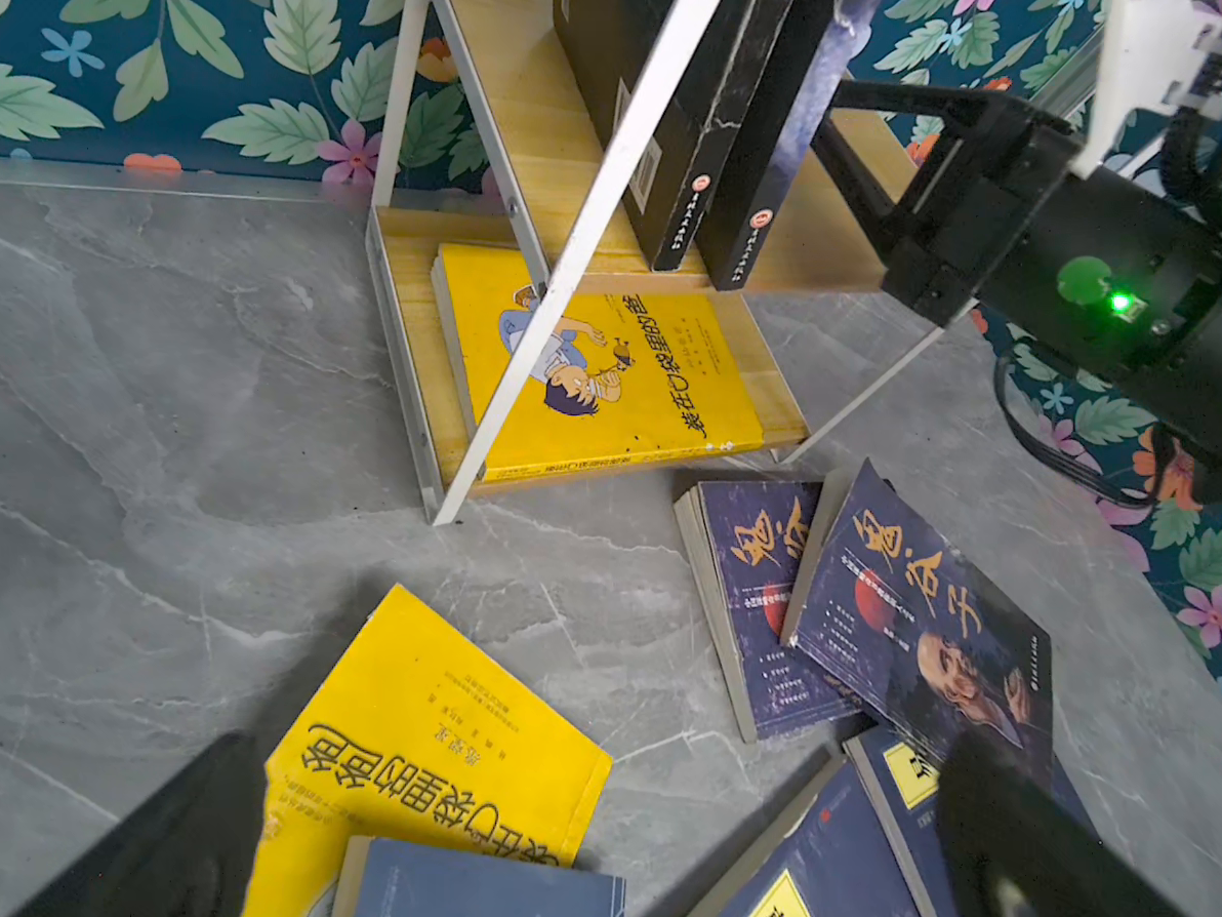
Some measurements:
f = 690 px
If the image were flipped so that left becomes right, which side of the navy book located at [901, 619] would the yellow book located at [635, 392] be on, left or right?
right
If this picture were rotated 90 degrees clockwise, which of the navy book located at [901, 619] or the yellow book located at [635, 392] would be further left?
the navy book
Is the yellow book located at [635, 392]'s pixel column index in the image lower than the navy book located at [901, 619]'s?
yes
